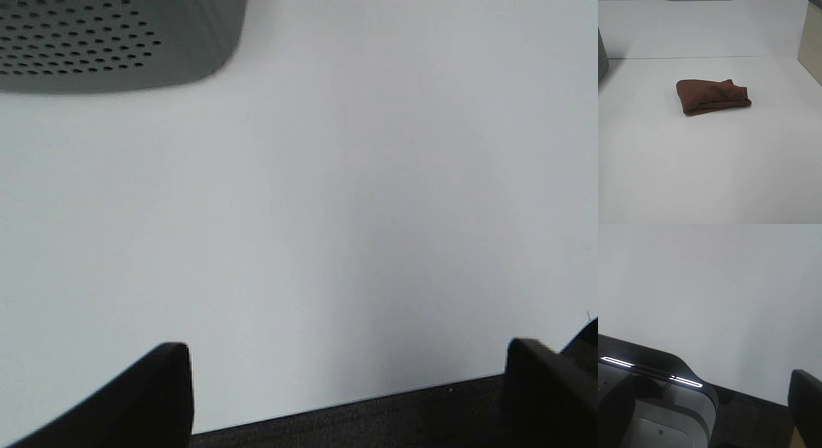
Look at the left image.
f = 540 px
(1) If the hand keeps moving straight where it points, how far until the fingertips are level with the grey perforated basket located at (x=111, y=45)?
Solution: 24.1 cm
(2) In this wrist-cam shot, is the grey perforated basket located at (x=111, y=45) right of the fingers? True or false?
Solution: false
